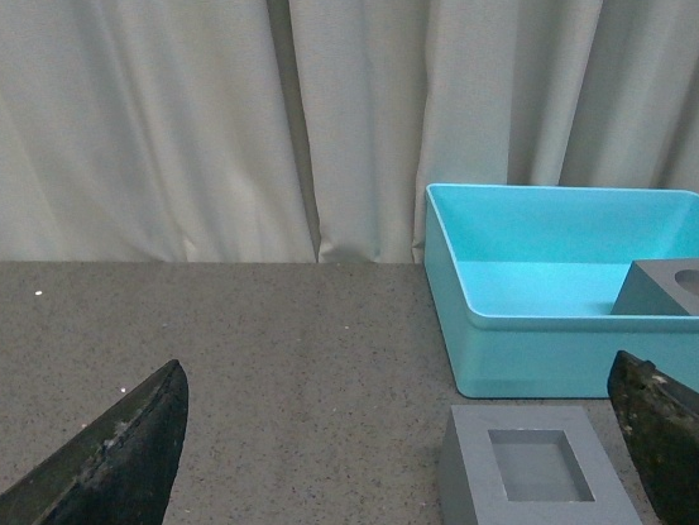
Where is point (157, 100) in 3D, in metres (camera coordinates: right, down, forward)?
(-0.194, -0.163, 0.510)

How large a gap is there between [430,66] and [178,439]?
478mm

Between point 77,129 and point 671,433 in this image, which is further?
point 77,129

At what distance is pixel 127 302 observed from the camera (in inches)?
21.37

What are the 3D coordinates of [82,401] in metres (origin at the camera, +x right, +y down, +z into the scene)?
(-0.229, 0.119, 0.424)

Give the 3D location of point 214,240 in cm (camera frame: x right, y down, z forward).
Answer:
(-16.3, -2.6, 60.7)

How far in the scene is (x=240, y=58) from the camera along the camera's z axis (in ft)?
1.595

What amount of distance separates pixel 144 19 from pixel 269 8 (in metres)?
0.117

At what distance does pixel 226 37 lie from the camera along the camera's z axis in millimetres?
478

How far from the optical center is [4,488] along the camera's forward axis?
354 mm

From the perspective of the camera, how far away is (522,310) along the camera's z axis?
1.810 feet

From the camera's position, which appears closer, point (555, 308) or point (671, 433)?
point (671, 433)

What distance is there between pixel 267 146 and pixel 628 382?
48.6cm

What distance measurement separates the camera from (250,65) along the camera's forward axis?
48.8cm

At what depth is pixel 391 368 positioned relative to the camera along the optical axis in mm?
473

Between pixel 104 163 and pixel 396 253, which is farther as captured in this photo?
pixel 396 253

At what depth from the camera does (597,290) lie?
1.940ft

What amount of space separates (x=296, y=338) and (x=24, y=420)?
0.242 metres

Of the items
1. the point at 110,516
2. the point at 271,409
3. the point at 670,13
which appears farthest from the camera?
the point at 670,13

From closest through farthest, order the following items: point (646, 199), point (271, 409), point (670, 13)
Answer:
point (271, 409), point (670, 13), point (646, 199)

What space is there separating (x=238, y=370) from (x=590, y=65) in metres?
0.478

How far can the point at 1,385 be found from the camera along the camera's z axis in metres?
0.436

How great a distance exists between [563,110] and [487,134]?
3.21 inches
